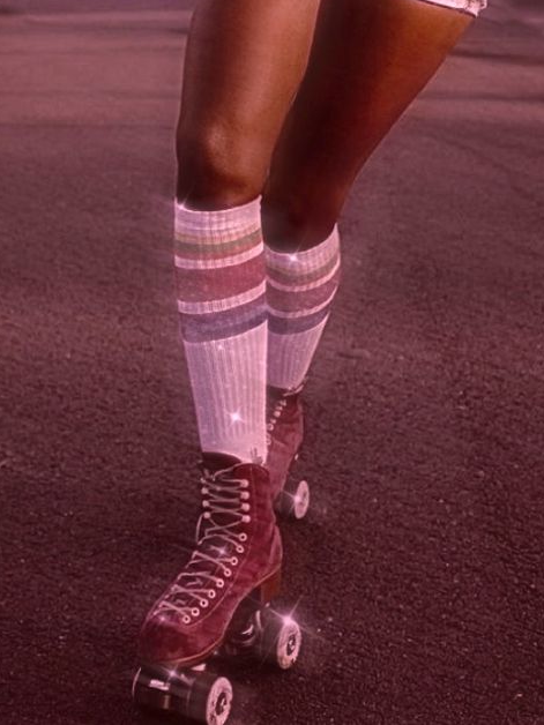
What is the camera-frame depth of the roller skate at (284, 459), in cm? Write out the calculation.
Opposite edges: (281, 391), (291, 518)
Real size across the line of sight: about 23.3 cm
Size in pixels = sqrt((291 - 281)^2 + (518 - 391)^2) = 127 px
Focal length: about 1720 px
Depth = focal length * real size / size in pixels = 1720 * 23.3 / 127 = 315.6 cm
